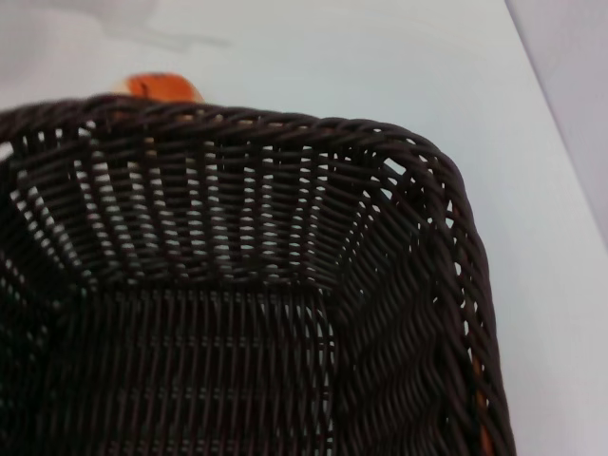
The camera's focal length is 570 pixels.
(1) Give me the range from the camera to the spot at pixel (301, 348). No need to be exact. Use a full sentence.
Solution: The spot at pixel (301, 348) is at a depth of 0.34 meters.
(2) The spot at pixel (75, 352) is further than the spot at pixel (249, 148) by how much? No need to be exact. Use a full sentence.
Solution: The spot at pixel (75, 352) sits deeper in the scene than the spot at pixel (249, 148), by 0.04 meters.
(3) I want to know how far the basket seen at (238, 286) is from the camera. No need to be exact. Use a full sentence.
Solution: Along the camera's viewing axis, the basket seen at (238, 286) is 0.36 meters out.
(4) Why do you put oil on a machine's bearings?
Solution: Oil reduces friction and wear between the moving parts.
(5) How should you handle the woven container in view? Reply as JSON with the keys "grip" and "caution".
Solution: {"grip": "close the gripper gently over the rim", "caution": "avoid snagging or crushing the woven strands"}
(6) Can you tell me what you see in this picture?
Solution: An empty-looking dark brown woven basket sits on a white surface, with a blurry orange and pale object partly visible behind it.
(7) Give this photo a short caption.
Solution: Dark woven basket on white surface
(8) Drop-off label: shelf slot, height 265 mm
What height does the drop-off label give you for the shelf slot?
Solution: 265 mm
